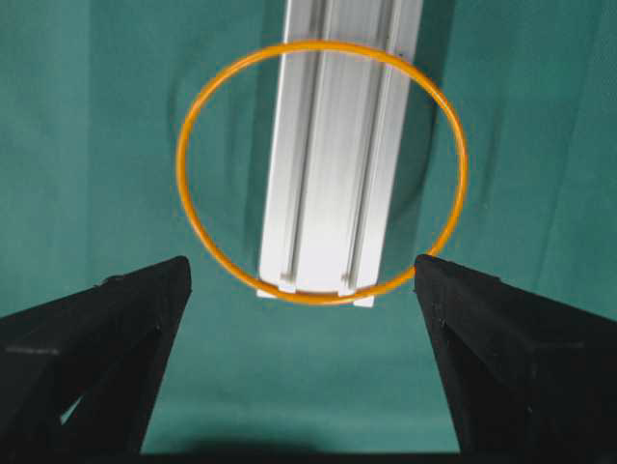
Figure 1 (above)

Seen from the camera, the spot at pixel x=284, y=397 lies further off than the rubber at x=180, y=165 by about 0.073 m.
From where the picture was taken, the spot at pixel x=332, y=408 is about 0.379 m away.
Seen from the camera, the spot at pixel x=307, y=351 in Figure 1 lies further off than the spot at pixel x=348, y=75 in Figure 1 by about 0.080 m.
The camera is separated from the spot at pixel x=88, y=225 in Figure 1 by 0.332 m.
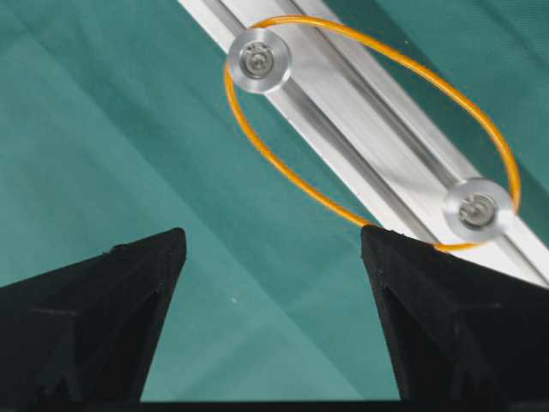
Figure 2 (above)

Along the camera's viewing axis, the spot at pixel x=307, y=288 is 0.373 m out.
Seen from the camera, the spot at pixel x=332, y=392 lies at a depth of 0.384 m.
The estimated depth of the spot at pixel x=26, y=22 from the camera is 0.375 m.
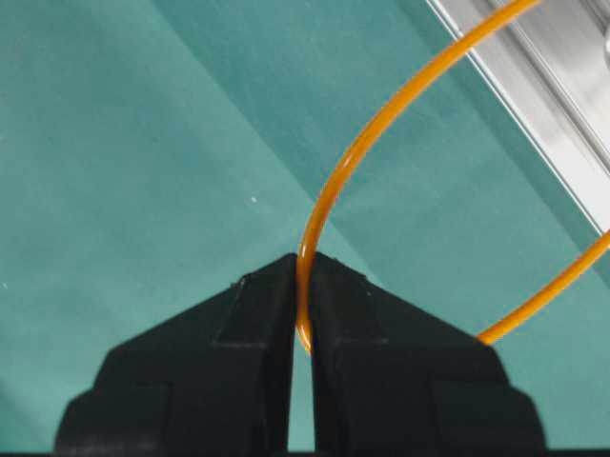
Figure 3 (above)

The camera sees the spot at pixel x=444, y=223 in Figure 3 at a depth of 0.292 m.
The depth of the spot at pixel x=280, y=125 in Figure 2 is 0.355 m.
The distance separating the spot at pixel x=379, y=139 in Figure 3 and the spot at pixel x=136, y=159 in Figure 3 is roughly 0.118 m.
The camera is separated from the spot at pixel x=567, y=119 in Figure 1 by 0.327 m.
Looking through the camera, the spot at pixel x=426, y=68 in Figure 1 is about 0.314 m away.
